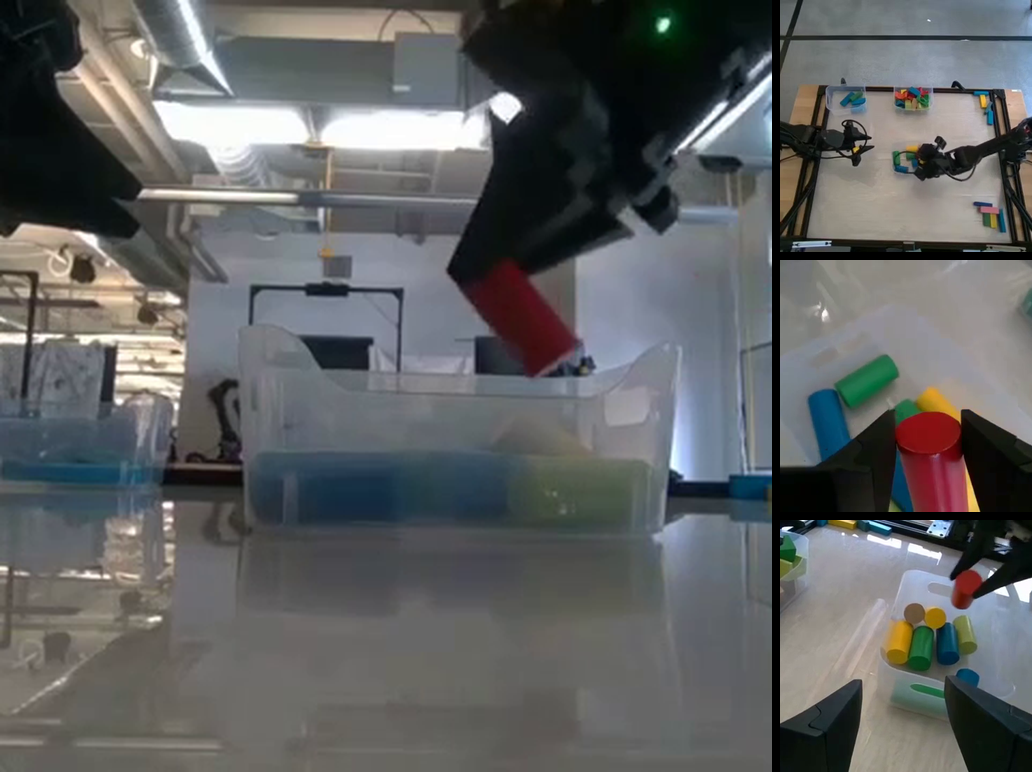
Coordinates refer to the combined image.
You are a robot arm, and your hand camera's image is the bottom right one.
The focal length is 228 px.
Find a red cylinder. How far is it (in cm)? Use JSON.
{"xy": [966, 587], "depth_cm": 24.7}
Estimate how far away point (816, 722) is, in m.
0.061
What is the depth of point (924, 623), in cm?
34.0
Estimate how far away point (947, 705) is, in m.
0.101
